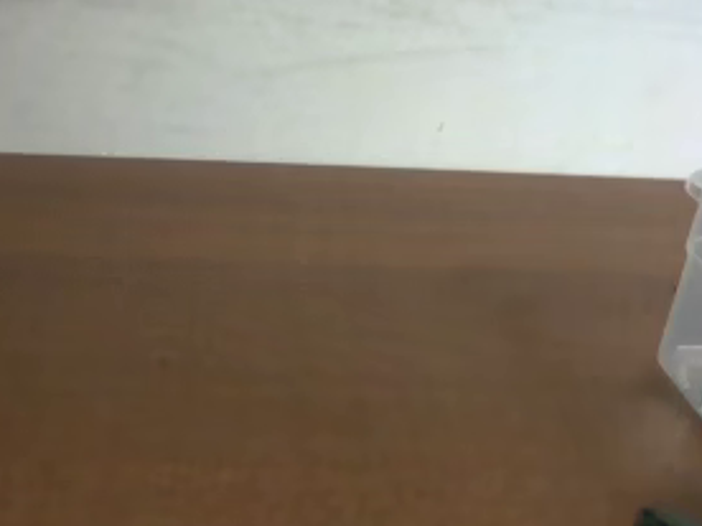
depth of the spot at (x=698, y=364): 42.2 centimetres
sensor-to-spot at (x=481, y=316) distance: 46.9 centimetres
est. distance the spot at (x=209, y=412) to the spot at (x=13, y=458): 8.8 centimetres
